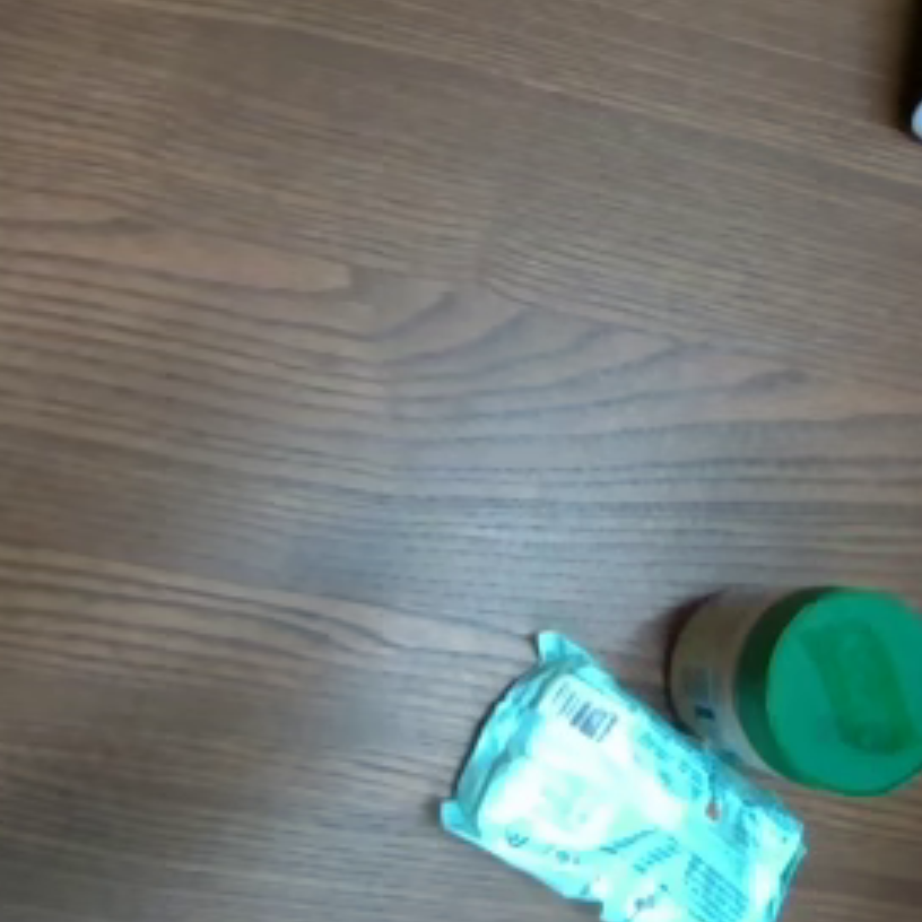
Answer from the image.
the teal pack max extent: 4.7 inches
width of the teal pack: 2.6 inches
